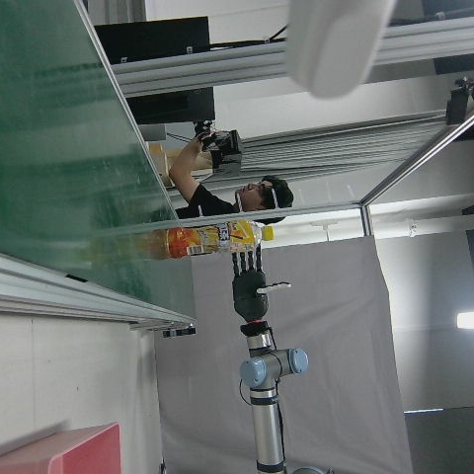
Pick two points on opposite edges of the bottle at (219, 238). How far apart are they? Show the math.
Physical size ≈ 5.9 cm
Edges: (218, 225), (220, 251)
Size in pixels = √((220 - 218)² + (251 - 225)²) = 26 px
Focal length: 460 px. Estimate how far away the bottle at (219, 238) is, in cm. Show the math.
Distance = focal length × physical size / size in pixels = 460 × 5.9 / 26 = 104.4 cm
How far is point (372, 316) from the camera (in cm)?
177.5
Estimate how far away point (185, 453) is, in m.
1.763
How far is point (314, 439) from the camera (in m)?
1.714
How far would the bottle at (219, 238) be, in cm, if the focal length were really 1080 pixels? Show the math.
Distance = focal length × physical size / size in pixels = 1080 × 5.9 / 26 = 245.1 cm
